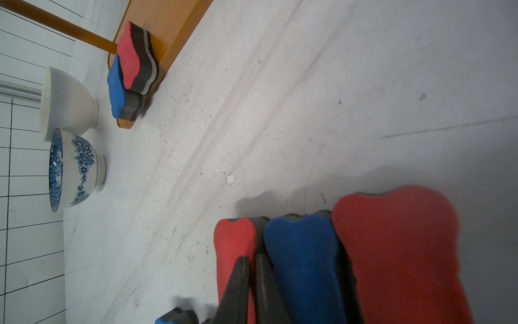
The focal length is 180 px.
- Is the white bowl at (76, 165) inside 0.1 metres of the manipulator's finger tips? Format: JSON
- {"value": false}
